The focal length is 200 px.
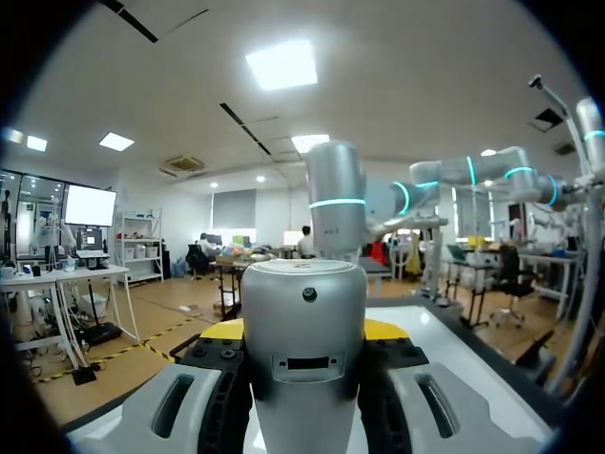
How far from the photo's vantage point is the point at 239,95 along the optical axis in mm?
1908

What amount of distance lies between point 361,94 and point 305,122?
0.963 meters

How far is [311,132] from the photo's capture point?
9.637 ft

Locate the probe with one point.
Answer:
(304,351)

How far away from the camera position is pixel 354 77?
1653mm

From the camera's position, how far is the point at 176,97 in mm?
1666

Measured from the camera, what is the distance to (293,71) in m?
1.518

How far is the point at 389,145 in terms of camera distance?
10.436ft

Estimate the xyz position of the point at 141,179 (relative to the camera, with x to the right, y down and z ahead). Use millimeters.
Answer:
(-3912, -1195, 3666)

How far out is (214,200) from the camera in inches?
217.02

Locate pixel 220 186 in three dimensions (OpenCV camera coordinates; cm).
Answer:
(-223.9, -110.9, 516.7)

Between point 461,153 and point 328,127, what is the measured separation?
2.749 meters

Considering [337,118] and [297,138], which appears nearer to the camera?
[337,118]

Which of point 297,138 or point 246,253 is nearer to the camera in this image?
point 246,253

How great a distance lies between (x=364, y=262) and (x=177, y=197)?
5.128m

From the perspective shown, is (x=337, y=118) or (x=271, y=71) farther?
(x=337, y=118)

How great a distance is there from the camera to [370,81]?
1.677 m

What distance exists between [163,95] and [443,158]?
482.2 cm
